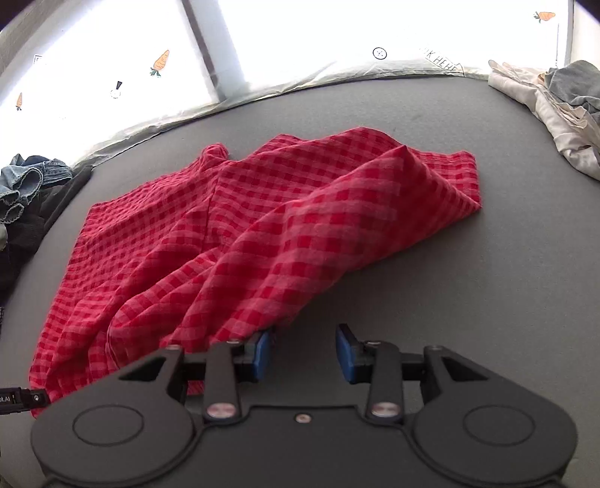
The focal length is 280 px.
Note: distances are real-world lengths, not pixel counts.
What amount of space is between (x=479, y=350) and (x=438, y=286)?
59mm

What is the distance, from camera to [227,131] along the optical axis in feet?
1.395

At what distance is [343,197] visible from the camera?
0.162 meters

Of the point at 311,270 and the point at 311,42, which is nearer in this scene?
the point at 311,270

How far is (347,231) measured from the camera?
15.9 cm

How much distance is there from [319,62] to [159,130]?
37.2 centimetres

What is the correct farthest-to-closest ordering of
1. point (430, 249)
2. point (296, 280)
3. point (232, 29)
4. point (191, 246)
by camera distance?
point (232, 29) > point (191, 246) > point (430, 249) > point (296, 280)

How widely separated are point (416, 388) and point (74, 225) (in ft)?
1.882

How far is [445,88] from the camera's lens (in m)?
0.405

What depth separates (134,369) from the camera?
0.233 feet

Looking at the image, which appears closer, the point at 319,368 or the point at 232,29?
the point at 319,368

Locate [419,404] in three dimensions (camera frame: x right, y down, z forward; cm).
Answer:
(6.7, 8.6, 14.0)

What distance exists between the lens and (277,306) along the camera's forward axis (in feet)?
0.507

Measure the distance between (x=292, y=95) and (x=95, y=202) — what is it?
0.431 m

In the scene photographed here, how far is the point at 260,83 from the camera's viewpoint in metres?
0.476

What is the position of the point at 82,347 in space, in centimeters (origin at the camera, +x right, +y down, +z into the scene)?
(-21.2, 8.3, 19.1)

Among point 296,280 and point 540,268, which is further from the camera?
point 540,268

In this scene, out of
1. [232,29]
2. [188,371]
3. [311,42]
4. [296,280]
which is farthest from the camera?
[311,42]

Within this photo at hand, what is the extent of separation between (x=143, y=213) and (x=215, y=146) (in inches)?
5.03

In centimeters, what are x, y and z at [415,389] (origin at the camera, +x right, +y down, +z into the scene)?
(6.6, 7.8, 14.7)

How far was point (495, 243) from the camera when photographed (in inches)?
8.06

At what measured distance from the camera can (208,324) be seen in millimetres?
173

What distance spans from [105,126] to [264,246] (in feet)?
2.156
